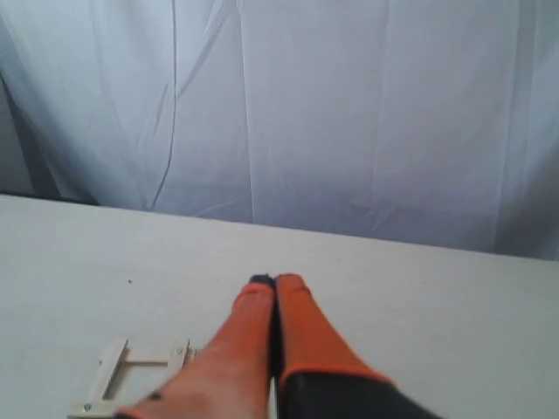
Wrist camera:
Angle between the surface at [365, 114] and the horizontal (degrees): 90
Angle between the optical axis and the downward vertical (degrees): 61
